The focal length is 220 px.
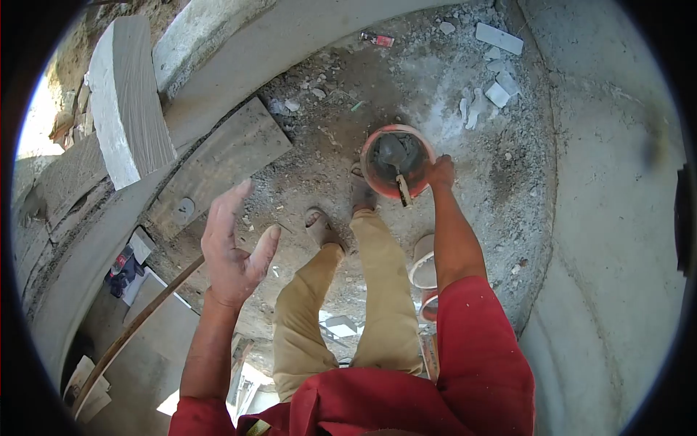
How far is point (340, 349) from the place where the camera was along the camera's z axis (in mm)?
1649

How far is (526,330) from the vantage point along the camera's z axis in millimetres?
1322

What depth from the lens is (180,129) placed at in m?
0.352

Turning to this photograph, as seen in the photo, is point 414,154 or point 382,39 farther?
point 414,154

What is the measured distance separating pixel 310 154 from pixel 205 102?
49.7 cm

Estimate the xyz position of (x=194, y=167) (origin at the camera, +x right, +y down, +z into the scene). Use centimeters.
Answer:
(-66.8, -22.4, 75.4)

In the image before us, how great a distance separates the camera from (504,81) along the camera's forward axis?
0.560m

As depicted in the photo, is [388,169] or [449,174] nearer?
[449,174]

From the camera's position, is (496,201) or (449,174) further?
(496,201)

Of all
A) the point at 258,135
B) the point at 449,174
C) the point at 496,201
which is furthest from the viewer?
the point at 496,201

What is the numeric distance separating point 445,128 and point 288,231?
792 mm

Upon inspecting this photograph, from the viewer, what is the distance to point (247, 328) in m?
1.590

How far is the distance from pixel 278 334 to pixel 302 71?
2.673ft

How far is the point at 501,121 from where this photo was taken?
663 mm

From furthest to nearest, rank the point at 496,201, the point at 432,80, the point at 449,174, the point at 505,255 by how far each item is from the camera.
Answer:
the point at 505,255, the point at 496,201, the point at 432,80, the point at 449,174

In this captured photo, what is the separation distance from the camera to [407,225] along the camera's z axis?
95.1 cm

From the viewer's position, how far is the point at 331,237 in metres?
0.949

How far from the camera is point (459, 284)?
0.268 metres

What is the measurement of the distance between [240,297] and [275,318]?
354 millimetres

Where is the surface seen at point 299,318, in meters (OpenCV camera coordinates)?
(-0.142, 0.267, 0.557)

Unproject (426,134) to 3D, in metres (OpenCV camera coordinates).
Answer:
(0.268, -0.312, 0.736)

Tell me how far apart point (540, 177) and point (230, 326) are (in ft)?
4.001

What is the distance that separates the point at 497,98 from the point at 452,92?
17.8cm
